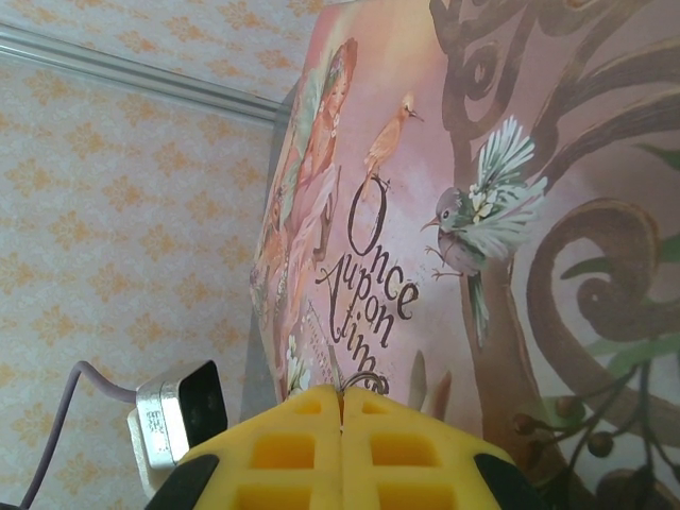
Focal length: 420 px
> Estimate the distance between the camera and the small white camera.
198 mm
